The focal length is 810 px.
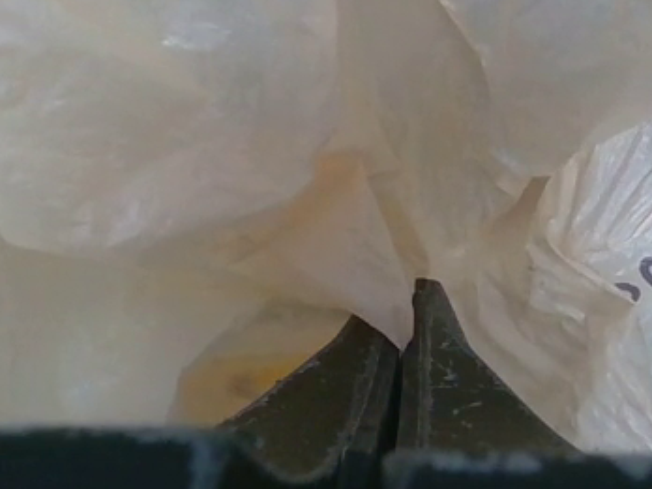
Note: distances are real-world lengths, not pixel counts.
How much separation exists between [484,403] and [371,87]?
76mm

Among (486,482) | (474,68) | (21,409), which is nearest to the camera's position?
(486,482)

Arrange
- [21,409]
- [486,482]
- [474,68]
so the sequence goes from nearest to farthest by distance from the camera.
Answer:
[486,482] < [474,68] < [21,409]

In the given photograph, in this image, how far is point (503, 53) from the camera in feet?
0.45

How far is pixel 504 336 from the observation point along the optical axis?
150mm

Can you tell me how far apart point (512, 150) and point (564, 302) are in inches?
1.21

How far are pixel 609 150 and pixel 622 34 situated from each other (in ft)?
0.07

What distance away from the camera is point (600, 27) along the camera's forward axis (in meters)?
0.13

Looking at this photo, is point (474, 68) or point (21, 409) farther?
point (21, 409)

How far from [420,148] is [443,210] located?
0.040 ft

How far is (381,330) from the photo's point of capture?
4.52 inches

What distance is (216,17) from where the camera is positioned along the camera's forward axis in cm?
13.8

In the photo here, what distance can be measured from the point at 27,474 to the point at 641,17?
4.88 inches

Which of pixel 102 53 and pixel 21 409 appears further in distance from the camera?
pixel 21 409

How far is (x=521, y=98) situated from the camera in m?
0.14

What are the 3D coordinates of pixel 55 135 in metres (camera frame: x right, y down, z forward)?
(-0.046, -0.019, 0.149)

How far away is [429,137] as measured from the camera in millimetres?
147

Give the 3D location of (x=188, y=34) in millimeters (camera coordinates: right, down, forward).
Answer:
(-23, -35, 139)

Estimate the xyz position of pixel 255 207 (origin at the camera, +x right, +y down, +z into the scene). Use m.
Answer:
(-0.012, -0.007, 0.146)

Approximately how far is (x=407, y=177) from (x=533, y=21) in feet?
0.12

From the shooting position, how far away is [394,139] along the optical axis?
0.15 metres

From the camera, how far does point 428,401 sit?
8.8 centimetres
